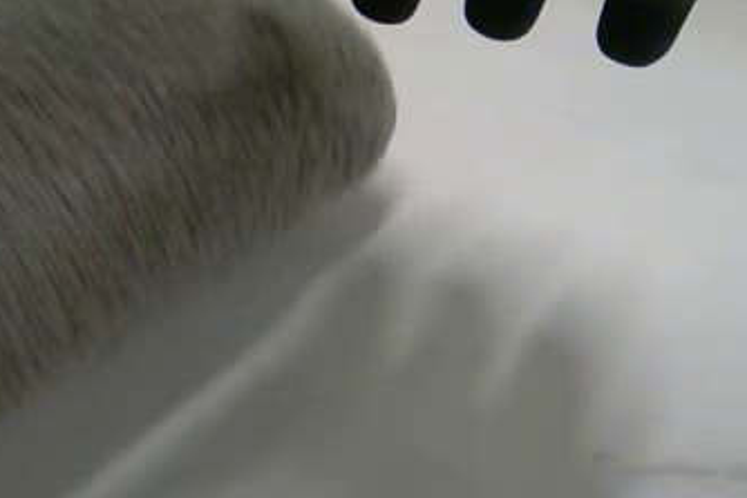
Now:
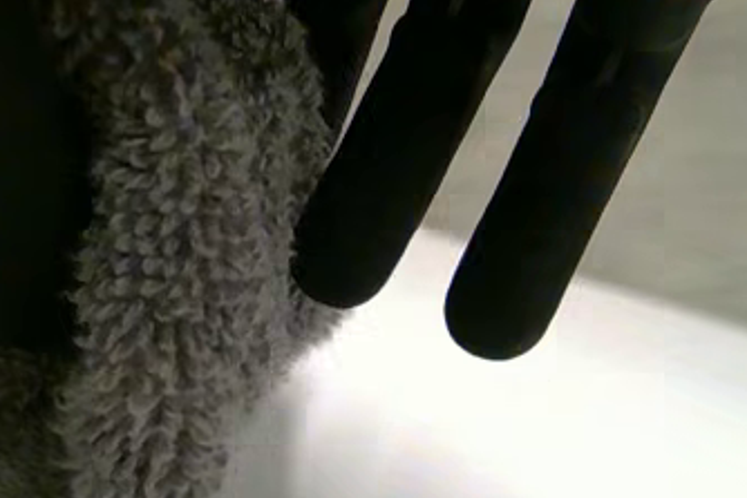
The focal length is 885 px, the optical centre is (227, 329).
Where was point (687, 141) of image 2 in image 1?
out of view
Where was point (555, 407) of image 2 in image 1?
out of view
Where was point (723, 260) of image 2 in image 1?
out of view
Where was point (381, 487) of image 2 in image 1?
out of view
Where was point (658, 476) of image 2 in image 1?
out of view
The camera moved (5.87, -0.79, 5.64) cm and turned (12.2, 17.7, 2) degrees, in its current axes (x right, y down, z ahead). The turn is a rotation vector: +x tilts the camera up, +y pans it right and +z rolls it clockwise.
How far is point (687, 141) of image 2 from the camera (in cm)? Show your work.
In image 1: out of view, so can't triangulate
Depth ~ 53.4 cm
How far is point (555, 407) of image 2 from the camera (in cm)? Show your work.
In image 1: out of view, so can't triangulate
Depth ~ 33.5 cm
